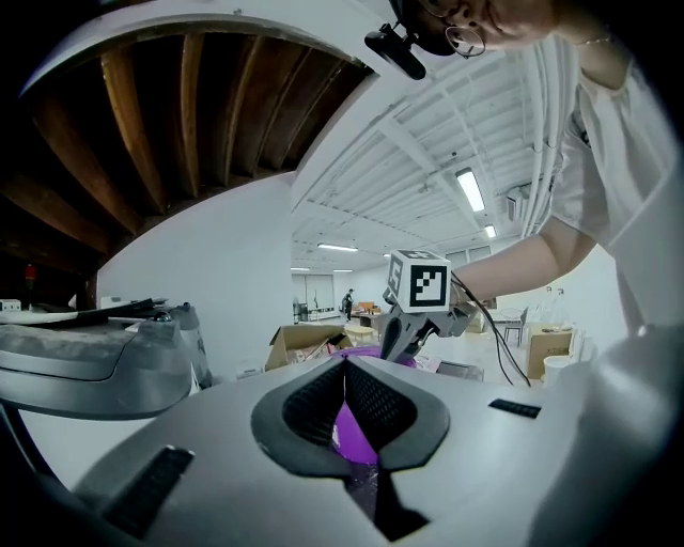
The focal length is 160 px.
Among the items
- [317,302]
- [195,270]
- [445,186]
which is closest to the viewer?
[195,270]

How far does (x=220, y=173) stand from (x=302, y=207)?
5.349 ft

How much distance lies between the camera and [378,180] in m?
2.006

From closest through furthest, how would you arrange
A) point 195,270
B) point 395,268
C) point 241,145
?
point 395,268 < point 241,145 < point 195,270

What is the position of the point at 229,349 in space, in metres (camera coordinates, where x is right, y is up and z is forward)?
(-0.977, -0.649, 1.178)

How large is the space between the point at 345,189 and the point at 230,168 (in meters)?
1.563

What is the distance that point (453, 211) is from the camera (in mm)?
2721

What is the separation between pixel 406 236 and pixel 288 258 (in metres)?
3.486

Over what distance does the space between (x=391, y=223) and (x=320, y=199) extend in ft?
5.859

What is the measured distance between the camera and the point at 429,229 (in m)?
3.628

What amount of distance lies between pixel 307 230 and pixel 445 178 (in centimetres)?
280.0

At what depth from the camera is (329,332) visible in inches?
47.34

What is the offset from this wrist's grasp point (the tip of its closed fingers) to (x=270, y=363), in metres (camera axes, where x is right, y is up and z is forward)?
(-0.491, -0.555, 0.875)

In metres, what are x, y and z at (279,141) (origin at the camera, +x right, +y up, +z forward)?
(-0.515, 1.133, 1.077)

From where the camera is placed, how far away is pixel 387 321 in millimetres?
290

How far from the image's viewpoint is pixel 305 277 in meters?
5.058

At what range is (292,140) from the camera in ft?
3.566

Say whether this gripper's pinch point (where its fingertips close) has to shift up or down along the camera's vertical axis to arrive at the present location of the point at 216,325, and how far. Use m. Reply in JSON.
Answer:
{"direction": "down", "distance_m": 0.360}

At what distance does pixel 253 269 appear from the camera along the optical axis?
137.7cm

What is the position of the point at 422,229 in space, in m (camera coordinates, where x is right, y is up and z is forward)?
(2.021, 1.159, 3.660)

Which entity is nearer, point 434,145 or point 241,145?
point 241,145

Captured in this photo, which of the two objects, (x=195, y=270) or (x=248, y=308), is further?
(x=248, y=308)

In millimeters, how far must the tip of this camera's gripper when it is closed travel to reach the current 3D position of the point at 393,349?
153

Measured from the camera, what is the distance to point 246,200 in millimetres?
1305

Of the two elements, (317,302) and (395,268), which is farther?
(317,302)

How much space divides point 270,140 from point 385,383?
5.440 ft

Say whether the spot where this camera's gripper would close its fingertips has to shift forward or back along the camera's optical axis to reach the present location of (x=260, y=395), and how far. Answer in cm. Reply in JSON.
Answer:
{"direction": "back", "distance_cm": 5.3}
